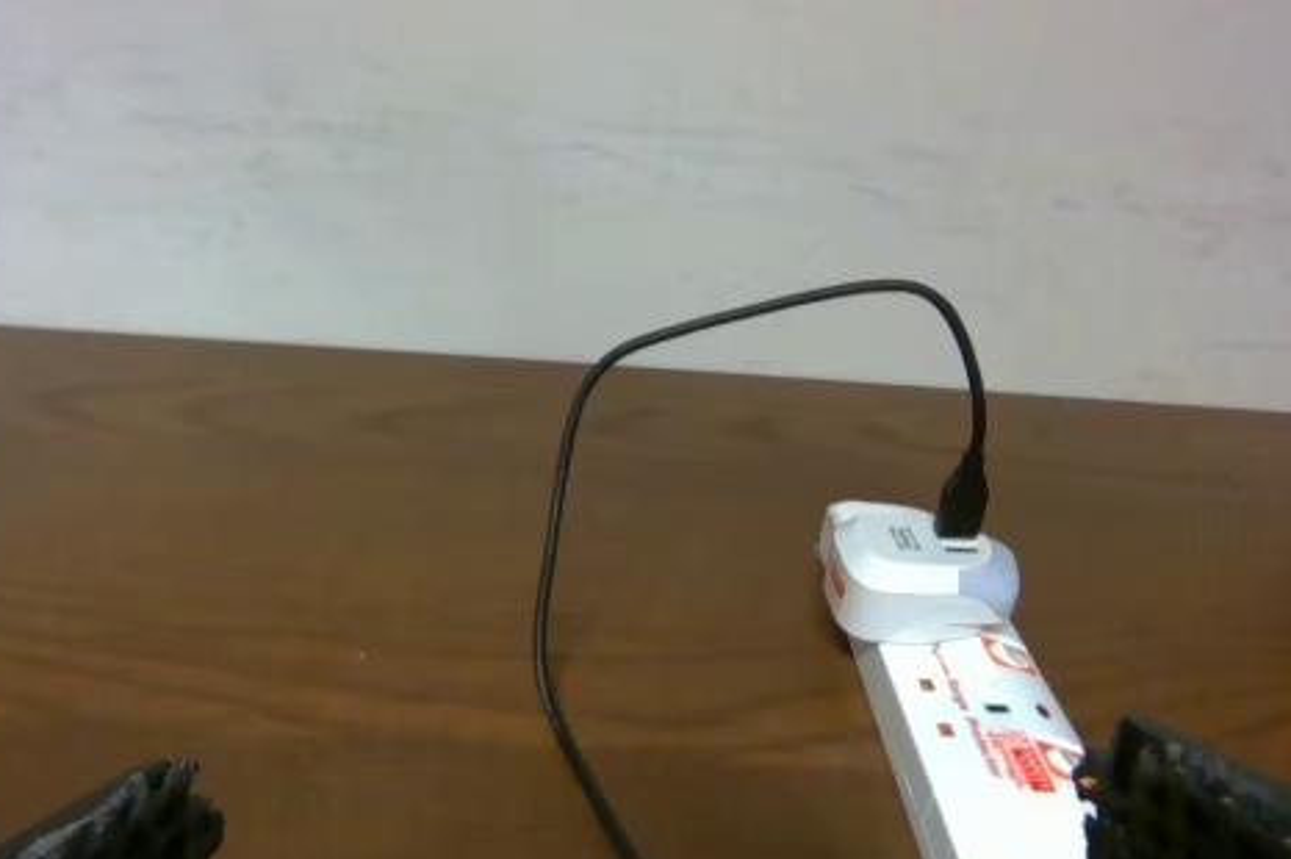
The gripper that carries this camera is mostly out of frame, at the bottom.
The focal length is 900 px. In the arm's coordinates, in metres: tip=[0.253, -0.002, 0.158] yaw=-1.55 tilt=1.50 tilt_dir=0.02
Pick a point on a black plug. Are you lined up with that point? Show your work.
Black plug: pixel (962, 508)
Where the gripper would land if lowered vertically: below the picture
Offset right in the picture ~ 0.134 m
Offset up in the picture ~ 0.229 m
Picture right, in the arm's axes = (cos(yaw), sin(yaw)) = (cos(-1.55), sin(-1.55)) = (0.021, -1.000)
Picture up, in the arm's axes = (-sin(yaw), cos(yaw)) = (1.000, 0.021)
Move = offset right * picture right + offset up * picture up = 0.134 * (0.021, -1.000) + 0.229 * (1.000, 0.021) = (0.232, -0.129) m
Target = tip + move = (0.253, -0.002) + (0.232, -0.129) = (0.485, -0.131) m
Distance to move = sqrt(0.232**2 + (-0.129)**2) = 0.265 m
Lined up (within 0.02 m)? 0.265 >= 0.02, so no
